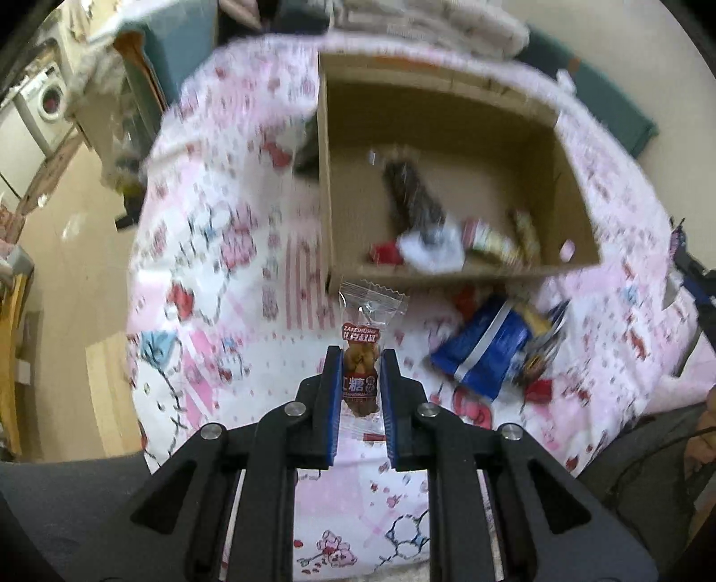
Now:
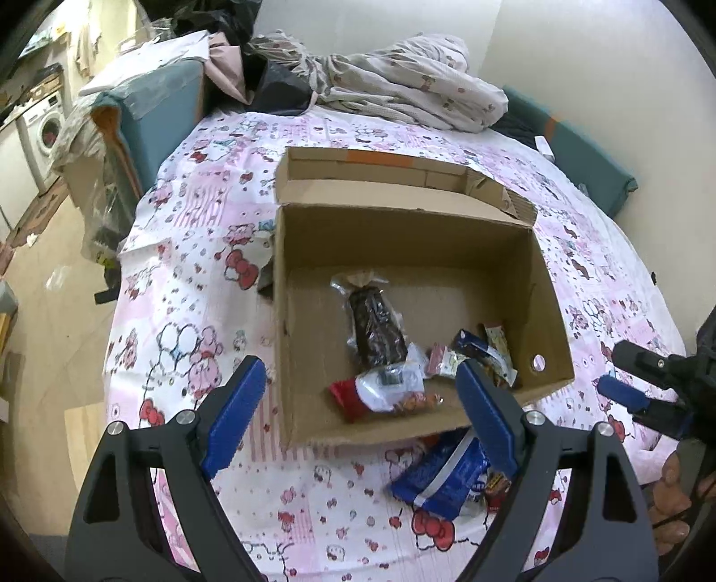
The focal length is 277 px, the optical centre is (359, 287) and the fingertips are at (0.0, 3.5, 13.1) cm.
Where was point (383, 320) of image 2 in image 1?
[420, 190]
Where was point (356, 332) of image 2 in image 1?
[394, 200]
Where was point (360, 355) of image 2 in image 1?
[400, 217]
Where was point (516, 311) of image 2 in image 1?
[543, 198]
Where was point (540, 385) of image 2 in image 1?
[568, 264]
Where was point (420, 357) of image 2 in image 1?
[456, 225]
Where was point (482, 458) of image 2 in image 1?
[520, 329]
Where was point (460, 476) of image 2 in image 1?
[500, 347]
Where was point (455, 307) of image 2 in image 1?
[485, 192]
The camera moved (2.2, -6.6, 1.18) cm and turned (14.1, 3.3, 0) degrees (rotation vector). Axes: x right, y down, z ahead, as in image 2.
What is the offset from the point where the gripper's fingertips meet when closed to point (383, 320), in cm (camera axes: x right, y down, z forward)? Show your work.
Same point in image 1: (420, 190)
Lens distortion: too large to triangulate
Depth ≈ 28.6 cm
Right of the camera = (x − centre x) × depth ÷ focal length = (383 − 359) × 28.6 ÷ 277 = 2.5 cm
Down from the camera = (y − centre y) × depth ÷ focal length = (320 − 287) × 28.6 ÷ 277 = 3.4 cm
From the fingertips = (right, down, depth) − fingertips = (2.5, 3.4, 28.6) − (0.0, 3.5, 13.1) = (2.5, -0.1, 15.5) cm
Would closing now pinch that exact spot? no
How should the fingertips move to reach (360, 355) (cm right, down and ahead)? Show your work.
Same point in image 1: (400, 217)
Lens distortion: small
Corrected for the turn = (400, 217) rotated by (-14.1, -3.3, 0) degrees = (383, 287)
Shift in y = 287 − 355 = -68 px
Pixels from centre = 287 − 287 = 0 px
Depth = (focal length × move down − pixels from centre × move ahead) ÷ shift = (277 × (-6.6) − 0 × 1.18) ÷ (-68) = (-1828.2 − 0) ÷ (-68) = -1828.2 ÷ (-68) = 26.9 cm
Right of the camera ≈ 0.0 cm
Down from the camera ≈ 6.8 cm
From the fingertips = (right, down, depth) − fingertips = (0.0, 6.8, 26.9) − (0.0, 3.5, 13.1) = (0.0, 3.3, 13.8) cm
Would closing now pinch that exact spot? no
